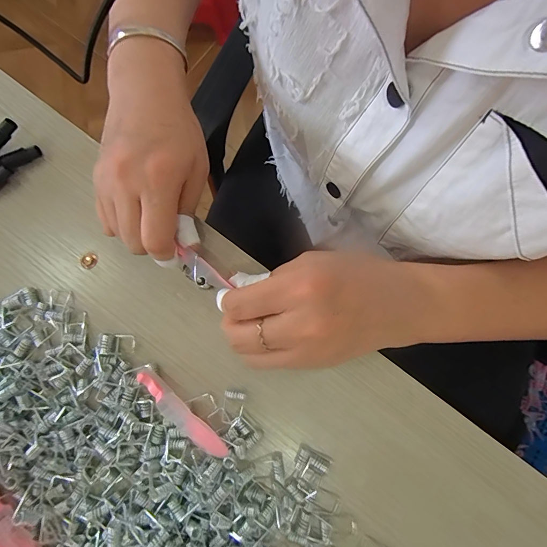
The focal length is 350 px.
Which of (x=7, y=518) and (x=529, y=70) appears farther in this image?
(x=7, y=518)

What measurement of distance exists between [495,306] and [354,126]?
0.487 feet

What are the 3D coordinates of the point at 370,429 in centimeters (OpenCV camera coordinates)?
(6.8, 10.9, 24.4)

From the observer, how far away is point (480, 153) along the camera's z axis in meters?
0.19

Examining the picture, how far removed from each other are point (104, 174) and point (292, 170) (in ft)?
0.74

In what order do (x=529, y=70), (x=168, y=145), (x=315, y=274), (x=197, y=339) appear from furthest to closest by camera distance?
1. (x=197, y=339)
2. (x=168, y=145)
3. (x=315, y=274)
4. (x=529, y=70)

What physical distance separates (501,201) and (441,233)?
1.65 inches

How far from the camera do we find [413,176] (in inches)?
8.68

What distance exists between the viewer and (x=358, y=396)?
0.25m

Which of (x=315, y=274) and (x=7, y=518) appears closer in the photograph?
(x=315, y=274)

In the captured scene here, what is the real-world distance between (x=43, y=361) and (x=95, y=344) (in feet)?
0.12

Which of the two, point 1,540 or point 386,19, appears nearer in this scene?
point 386,19

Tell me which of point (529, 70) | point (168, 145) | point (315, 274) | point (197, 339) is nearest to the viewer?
point (529, 70)

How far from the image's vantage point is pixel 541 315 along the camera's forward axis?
9.17 inches

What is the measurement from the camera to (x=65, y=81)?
1148 mm

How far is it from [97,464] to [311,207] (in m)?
0.30

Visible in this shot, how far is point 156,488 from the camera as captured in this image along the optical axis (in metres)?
0.22

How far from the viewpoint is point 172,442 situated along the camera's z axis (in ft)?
0.77

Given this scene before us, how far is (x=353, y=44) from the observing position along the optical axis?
0.657 ft

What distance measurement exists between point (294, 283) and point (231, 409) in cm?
11.1

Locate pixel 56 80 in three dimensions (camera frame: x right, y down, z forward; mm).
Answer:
(-709, -632, 1142)

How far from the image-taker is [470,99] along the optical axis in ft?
0.56

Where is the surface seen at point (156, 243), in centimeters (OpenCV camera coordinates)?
(-7.1, -1.8, 21.3)
